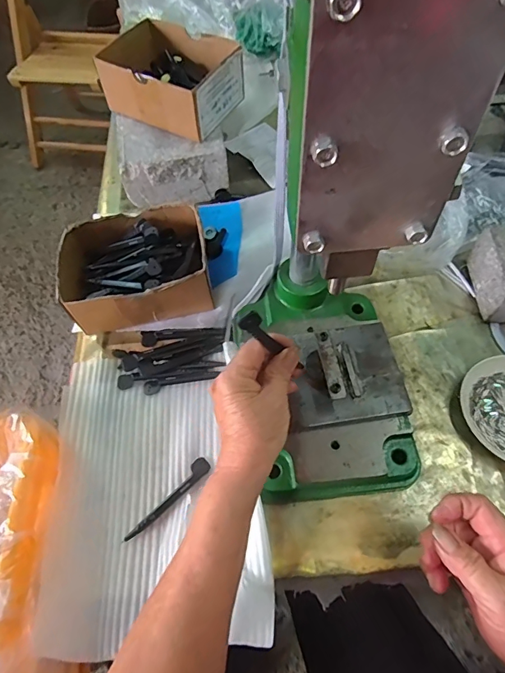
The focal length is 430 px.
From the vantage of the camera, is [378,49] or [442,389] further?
[442,389]

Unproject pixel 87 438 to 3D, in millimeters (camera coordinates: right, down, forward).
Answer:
(-170, 106, 445)

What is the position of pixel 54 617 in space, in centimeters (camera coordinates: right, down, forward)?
(-16.2, 23.0, 35.4)

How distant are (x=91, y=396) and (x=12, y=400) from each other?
28.12 inches

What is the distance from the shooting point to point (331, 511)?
1.326 feet

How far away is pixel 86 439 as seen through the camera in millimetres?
444

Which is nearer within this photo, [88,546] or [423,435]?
[88,546]

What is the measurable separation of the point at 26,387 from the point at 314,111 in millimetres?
1083

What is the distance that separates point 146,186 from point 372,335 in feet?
1.188

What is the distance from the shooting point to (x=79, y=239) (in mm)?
516

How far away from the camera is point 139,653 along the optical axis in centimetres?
24.8

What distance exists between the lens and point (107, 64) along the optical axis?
0.535 meters

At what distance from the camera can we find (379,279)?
54.1cm

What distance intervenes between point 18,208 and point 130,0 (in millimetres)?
749

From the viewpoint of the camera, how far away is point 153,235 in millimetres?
515

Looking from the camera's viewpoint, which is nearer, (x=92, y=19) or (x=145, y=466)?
(x=145, y=466)

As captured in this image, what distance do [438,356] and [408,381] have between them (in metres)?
0.049

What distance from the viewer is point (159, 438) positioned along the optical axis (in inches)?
17.59

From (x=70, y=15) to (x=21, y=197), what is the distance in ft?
4.544

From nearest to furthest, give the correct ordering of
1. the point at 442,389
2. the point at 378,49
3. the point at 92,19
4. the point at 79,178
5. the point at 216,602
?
the point at 378,49 < the point at 216,602 < the point at 442,389 < the point at 79,178 < the point at 92,19

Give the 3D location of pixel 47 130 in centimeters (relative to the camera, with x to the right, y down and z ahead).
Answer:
(-68.8, -69.0, 144.9)

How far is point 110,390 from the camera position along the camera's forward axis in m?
0.474

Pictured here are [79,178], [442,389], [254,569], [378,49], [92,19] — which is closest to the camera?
[378,49]
